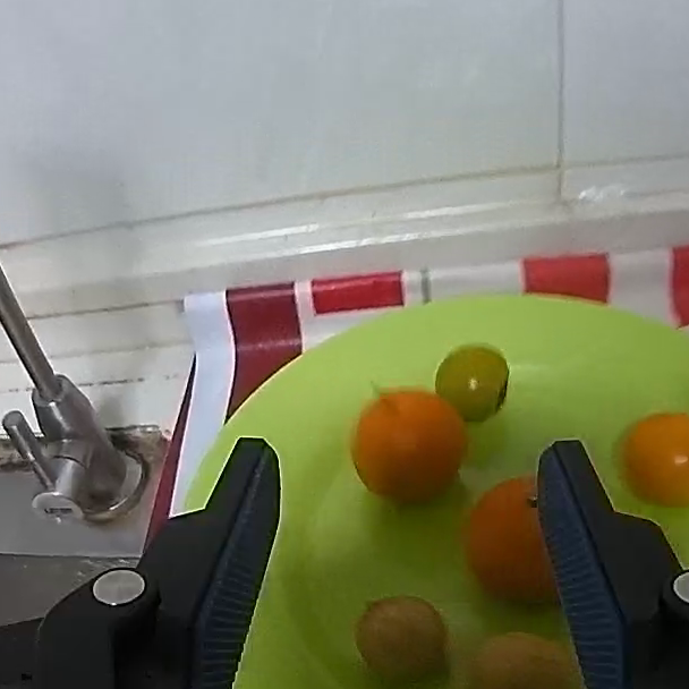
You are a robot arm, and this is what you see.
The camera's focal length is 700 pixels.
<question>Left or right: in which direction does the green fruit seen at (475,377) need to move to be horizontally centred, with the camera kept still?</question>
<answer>left</answer>
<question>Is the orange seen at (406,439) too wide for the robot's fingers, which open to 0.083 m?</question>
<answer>no</answer>
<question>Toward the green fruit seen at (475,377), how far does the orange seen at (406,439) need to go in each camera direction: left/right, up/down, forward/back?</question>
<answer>right by 0.025 m, up by 0.016 m, forward by 0.027 m</answer>
